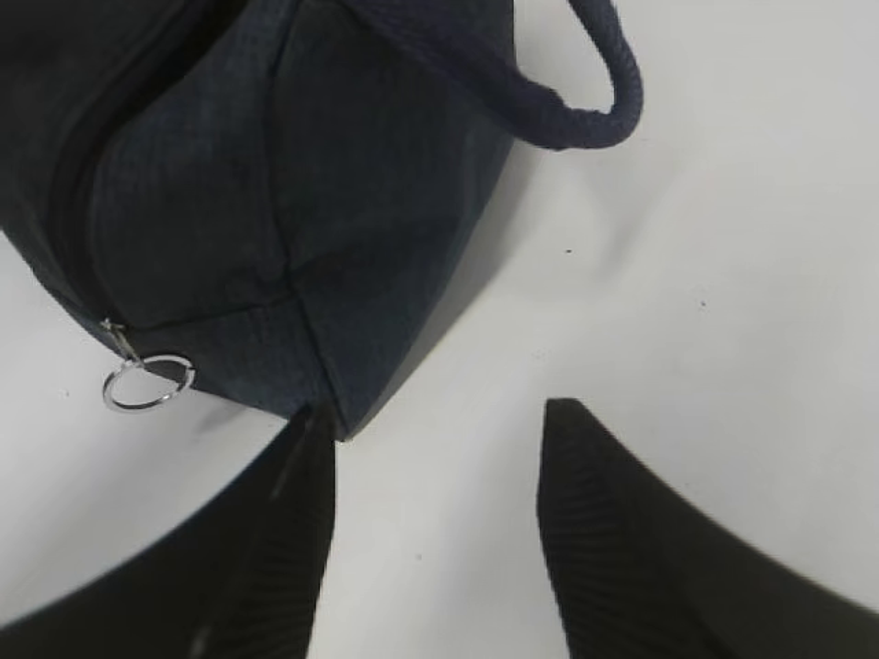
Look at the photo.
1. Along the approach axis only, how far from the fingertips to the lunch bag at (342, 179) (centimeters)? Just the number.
9
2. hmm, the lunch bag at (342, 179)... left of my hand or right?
left
